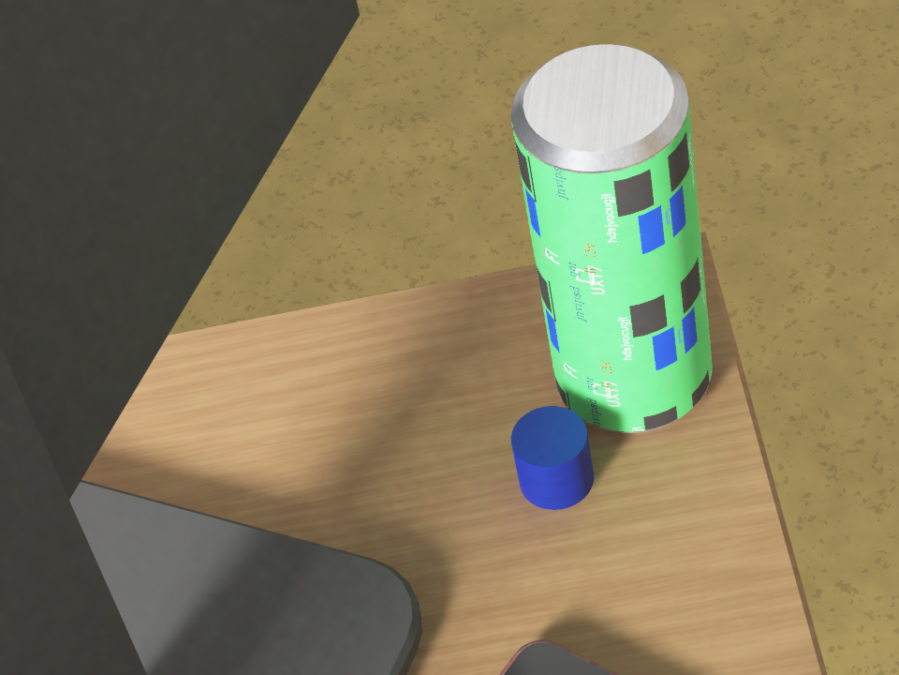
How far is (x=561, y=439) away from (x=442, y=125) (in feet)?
4.750

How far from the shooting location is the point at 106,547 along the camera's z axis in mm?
784

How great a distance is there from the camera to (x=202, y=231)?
0.731m

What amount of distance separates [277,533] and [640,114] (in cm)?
18.8

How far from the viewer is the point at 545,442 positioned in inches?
30.28

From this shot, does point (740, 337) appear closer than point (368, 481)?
No

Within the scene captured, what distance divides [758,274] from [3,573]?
147.4 centimetres

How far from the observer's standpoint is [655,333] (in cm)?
75.4

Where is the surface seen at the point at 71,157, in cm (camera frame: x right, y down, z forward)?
(-10.3, -4.9, 64.9)

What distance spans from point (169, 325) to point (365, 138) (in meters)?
1.488

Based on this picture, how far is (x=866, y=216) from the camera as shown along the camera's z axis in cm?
205.5

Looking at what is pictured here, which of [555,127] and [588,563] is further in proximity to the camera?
[588,563]

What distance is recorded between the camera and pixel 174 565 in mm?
775

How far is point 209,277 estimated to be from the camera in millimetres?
2117

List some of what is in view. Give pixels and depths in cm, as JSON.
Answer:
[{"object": "cylinder", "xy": [552, 457], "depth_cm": 76.5}]

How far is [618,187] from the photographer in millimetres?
701

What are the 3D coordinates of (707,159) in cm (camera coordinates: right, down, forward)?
(22.9, -15.8, 212.4)

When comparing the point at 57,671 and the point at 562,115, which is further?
the point at 562,115
